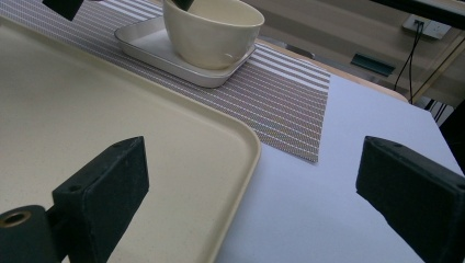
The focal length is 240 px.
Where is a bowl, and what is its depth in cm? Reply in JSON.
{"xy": [212, 31], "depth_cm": 23.8}
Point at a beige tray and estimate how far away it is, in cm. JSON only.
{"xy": [78, 105], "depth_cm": 19.5}
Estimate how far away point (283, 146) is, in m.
0.22
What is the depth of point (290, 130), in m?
0.24
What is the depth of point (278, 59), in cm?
37.3
